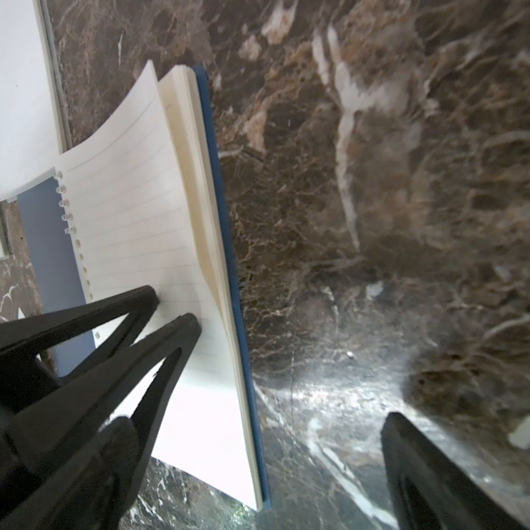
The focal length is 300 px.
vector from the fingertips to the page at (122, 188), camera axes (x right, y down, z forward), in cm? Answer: (-8.5, -9.4, 9.0)
